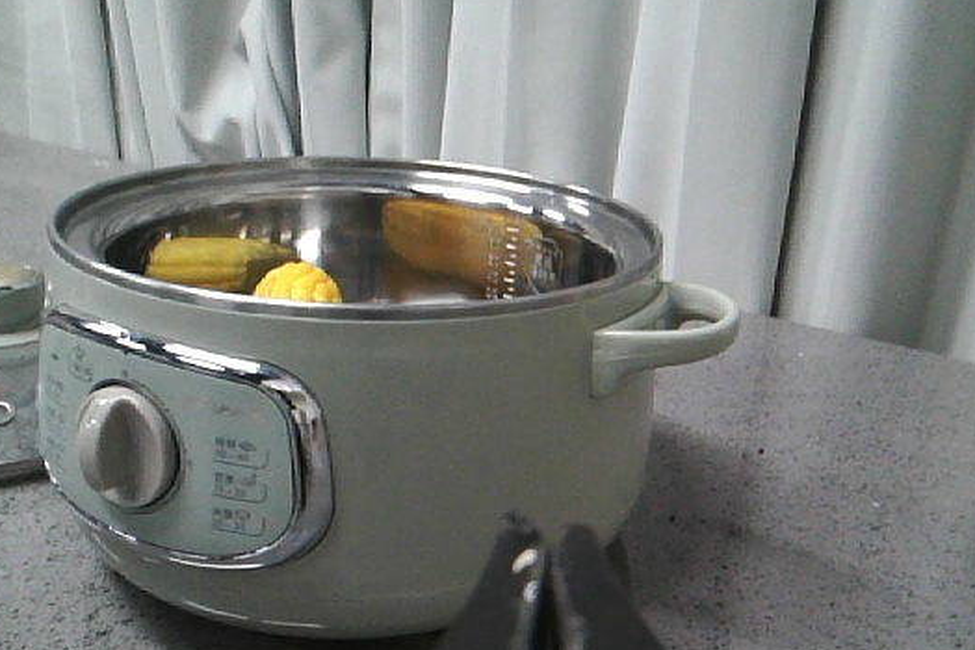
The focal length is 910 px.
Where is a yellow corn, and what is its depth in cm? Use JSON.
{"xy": [299, 281], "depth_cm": 40.9}
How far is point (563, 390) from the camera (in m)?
0.302
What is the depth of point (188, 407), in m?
0.276
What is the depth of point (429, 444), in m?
0.284
